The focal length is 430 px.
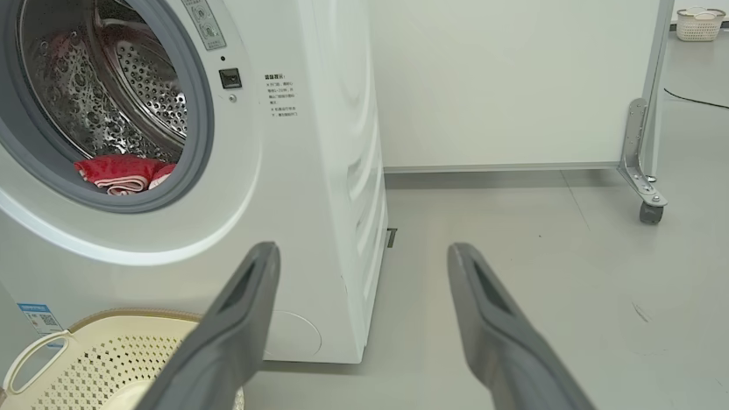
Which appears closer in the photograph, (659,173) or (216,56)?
(216,56)

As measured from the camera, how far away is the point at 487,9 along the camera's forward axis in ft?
3.16

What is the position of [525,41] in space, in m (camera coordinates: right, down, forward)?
(0.345, -0.350, 0.986)

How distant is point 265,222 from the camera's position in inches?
21.85

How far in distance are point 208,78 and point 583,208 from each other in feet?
3.08

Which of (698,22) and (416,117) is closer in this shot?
(416,117)

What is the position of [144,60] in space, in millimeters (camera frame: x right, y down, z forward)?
(-361, -237, 725)

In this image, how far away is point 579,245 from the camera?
958mm

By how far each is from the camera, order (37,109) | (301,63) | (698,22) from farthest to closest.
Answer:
(698,22)
(37,109)
(301,63)

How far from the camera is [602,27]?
3.132 ft

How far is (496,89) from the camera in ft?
3.43

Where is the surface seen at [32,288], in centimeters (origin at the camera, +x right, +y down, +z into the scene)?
(-54.4, 13.5, 67.9)

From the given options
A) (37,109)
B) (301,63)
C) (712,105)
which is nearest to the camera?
(301,63)

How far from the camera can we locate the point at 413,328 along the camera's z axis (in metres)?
0.77

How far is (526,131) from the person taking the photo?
109.0 cm

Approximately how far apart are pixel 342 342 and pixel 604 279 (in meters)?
0.54

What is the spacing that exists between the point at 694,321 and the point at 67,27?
3.656ft

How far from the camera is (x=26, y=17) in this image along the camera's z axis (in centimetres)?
58.2

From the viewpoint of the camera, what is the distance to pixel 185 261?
0.60 m

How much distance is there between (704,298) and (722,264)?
0.415ft

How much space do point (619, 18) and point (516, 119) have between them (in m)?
0.27

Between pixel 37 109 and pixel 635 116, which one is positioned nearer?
pixel 37 109

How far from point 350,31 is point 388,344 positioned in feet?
1.65
